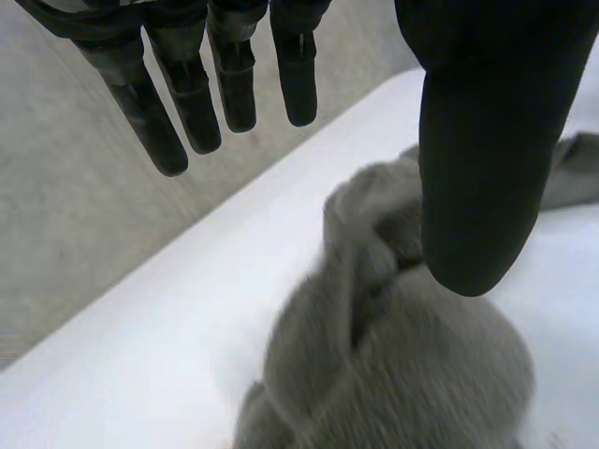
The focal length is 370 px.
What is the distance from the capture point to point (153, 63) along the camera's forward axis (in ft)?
2.138

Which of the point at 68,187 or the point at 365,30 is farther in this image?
the point at 365,30

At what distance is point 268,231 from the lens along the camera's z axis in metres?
0.561

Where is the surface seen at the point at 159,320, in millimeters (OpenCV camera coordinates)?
(-193, 127, 502)

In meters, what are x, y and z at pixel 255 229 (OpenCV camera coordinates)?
(-0.073, 0.003, 0.589)

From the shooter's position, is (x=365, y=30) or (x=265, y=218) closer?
(x=265, y=218)

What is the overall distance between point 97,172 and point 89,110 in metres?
0.103

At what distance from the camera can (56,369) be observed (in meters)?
0.526

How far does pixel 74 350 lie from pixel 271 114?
569 mm

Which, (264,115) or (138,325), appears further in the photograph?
(264,115)

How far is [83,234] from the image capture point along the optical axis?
634mm

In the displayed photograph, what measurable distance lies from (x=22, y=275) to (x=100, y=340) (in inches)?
7.45

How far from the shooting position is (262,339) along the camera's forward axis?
371mm

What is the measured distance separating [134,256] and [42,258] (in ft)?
0.466

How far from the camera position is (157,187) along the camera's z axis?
68.9 centimetres

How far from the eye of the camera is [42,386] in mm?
509

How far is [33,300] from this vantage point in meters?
0.607

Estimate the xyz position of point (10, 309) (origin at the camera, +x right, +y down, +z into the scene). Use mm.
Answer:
(-471, 133, 592)

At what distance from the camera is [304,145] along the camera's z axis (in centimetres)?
82.7

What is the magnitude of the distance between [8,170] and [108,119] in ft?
0.554

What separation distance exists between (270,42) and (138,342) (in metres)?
0.631
